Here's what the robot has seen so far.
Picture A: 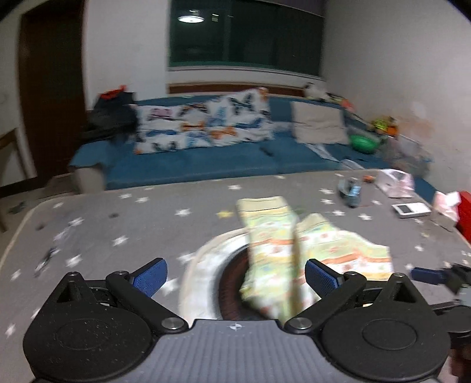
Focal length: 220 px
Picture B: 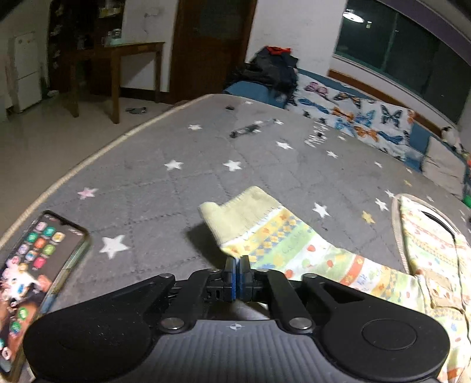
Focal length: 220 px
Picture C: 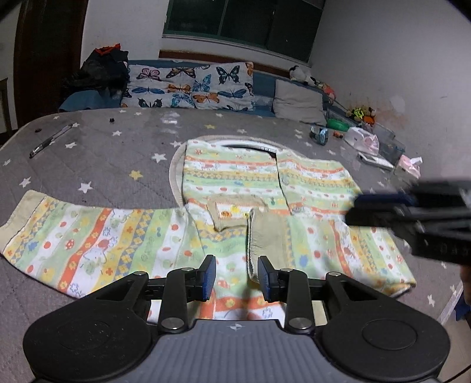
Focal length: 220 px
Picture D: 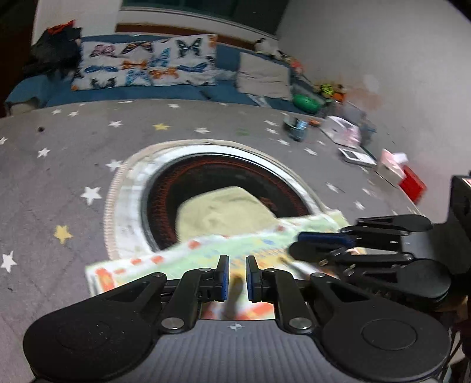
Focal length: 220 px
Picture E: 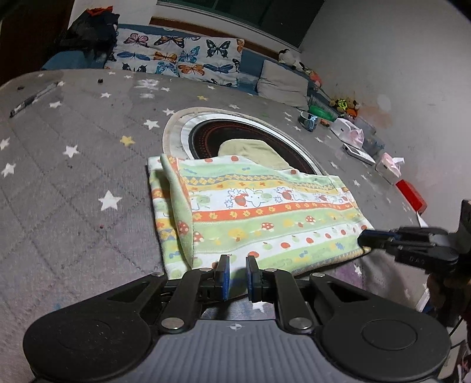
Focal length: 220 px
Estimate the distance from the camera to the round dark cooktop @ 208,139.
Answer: 32.9 centimetres
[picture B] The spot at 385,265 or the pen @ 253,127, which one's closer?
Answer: The spot at 385,265
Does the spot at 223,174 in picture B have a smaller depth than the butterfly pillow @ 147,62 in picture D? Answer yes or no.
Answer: Yes
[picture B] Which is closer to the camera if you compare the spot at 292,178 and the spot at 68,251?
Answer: The spot at 68,251
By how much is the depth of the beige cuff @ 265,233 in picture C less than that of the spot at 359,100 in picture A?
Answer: 180.5 centimetres
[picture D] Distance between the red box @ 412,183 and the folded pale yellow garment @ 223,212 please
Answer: 155.8 centimetres
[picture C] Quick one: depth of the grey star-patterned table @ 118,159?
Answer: 30.7 centimetres
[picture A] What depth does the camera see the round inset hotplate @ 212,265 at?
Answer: 32.9 centimetres
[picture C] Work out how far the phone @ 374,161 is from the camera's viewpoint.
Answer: 56.4 centimetres
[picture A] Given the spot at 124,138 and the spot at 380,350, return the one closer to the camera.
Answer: The spot at 380,350
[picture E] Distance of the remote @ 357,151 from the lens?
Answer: 60.9 centimetres
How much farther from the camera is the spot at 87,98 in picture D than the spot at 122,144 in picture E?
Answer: 73.6 centimetres
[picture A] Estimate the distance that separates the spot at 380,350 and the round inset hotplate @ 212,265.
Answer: 30.4 centimetres
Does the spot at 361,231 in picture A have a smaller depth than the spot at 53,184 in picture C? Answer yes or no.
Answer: No
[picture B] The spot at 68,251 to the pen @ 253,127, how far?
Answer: 35.4 centimetres
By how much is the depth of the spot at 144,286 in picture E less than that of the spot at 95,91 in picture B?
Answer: 232.8 centimetres
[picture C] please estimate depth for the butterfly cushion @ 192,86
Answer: 162.8 centimetres
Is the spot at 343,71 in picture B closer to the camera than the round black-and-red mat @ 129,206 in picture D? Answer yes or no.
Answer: No
